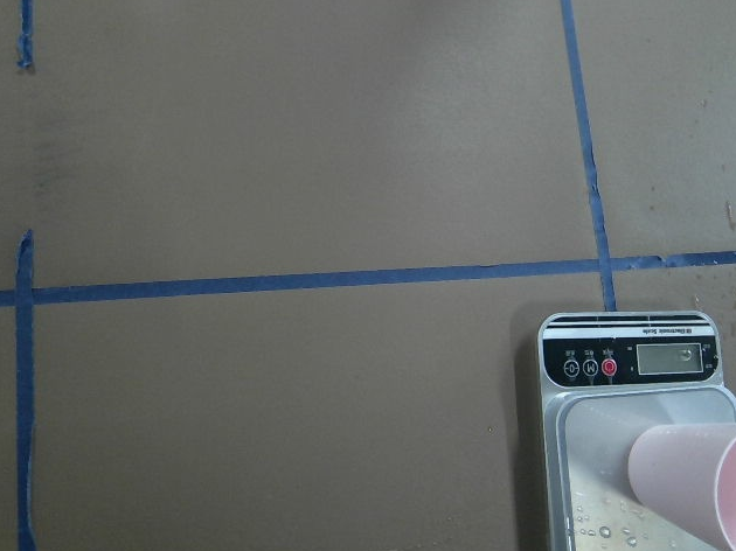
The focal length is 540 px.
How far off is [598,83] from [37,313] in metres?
0.44

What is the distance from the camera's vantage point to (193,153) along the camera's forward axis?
0.37 m

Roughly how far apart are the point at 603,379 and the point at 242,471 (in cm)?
25.3

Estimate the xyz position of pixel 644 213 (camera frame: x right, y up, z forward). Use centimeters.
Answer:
(21.8, 4.9, 42.9)

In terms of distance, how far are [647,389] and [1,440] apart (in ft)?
1.36

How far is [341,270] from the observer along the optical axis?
0.38 meters

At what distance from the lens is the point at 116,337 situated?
341 mm

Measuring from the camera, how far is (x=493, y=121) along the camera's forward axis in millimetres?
414

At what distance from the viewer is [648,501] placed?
338 mm

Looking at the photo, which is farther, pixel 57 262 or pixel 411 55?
pixel 411 55

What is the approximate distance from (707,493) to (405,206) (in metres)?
0.25

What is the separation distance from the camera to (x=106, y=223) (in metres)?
0.35

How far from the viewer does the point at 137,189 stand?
35.6cm

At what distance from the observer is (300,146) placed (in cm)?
38.2

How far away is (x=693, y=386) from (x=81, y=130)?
449 mm

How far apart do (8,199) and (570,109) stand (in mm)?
404

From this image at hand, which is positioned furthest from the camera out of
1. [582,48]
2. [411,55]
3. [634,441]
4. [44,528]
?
[582,48]

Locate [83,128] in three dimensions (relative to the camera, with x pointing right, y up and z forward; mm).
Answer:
(-185, 96, 355)

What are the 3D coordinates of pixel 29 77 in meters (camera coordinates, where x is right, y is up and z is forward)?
(-0.220, 0.129, 0.353)

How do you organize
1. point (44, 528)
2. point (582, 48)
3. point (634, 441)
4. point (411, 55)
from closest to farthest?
point (44, 528)
point (634, 441)
point (411, 55)
point (582, 48)

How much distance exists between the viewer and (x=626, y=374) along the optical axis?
38.4cm

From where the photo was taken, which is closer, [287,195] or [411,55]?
[287,195]

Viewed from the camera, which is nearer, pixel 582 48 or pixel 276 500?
pixel 276 500
